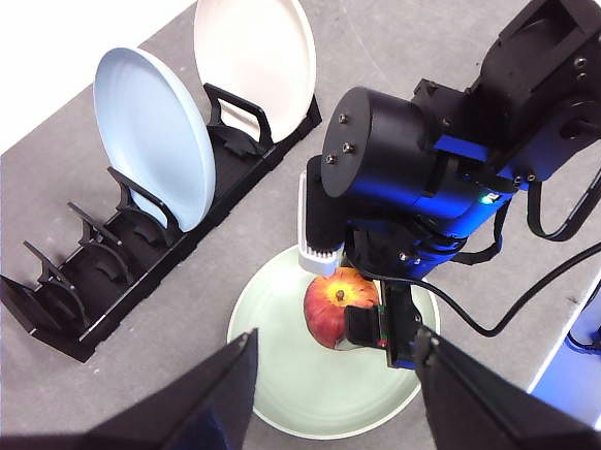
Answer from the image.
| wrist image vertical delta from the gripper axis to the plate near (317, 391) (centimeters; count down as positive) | 20 |
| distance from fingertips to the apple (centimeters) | 22 |
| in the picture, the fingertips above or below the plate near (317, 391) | above |
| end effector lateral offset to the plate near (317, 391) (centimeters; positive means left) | 2 |
